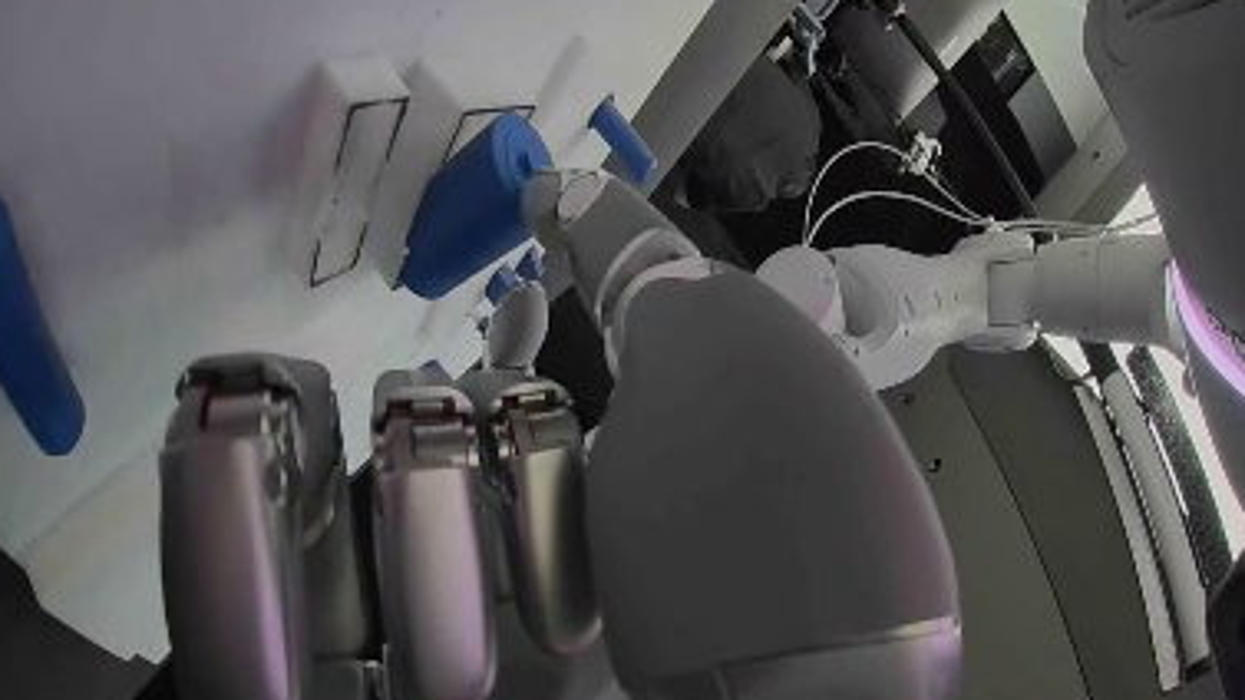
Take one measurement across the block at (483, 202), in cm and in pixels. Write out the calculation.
Real span: about 6.6 cm
Edge pixels: (396, 281), (546, 146)
Span in the image = sqrt((546 - 396)^2 + (281 - 146)^2) = 202 px
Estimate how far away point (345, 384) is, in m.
0.211
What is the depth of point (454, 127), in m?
0.117
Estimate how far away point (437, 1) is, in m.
0.102
